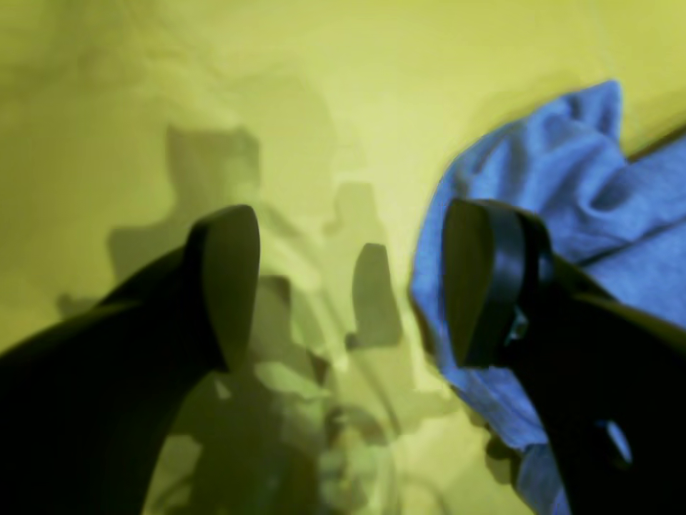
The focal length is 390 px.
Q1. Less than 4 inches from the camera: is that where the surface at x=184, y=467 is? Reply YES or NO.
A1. NO

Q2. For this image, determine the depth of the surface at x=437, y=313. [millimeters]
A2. around 192 millimeters

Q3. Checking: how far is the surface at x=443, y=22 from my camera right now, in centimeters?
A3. around 20.0 centimeters

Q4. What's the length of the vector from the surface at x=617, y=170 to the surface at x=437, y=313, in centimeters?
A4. around 11.5 centimeters

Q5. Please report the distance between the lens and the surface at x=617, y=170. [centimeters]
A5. around 18.8 centimeters

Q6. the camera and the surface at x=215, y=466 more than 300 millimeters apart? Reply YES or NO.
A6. NO

